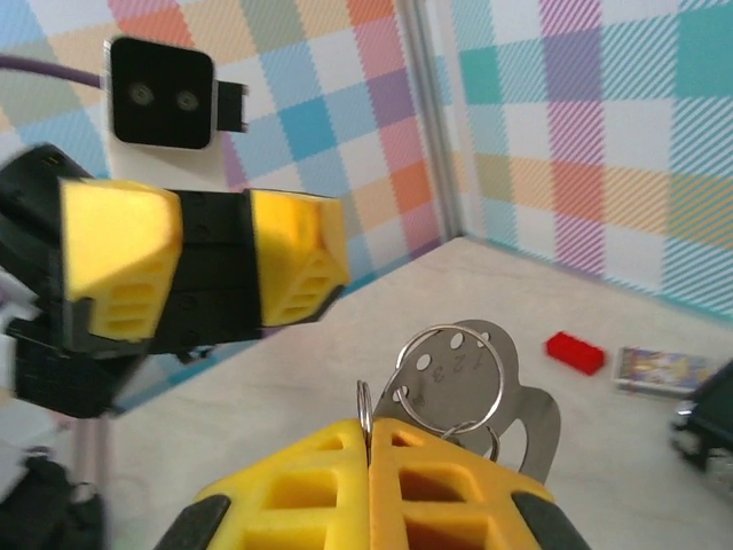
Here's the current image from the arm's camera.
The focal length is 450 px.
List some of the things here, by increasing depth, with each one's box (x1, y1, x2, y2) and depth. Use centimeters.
- small colorful box: [614, 347, 718, 398], 48.3 cm
- red toy brick: [545, 331, 606, 376], 52.1 cm

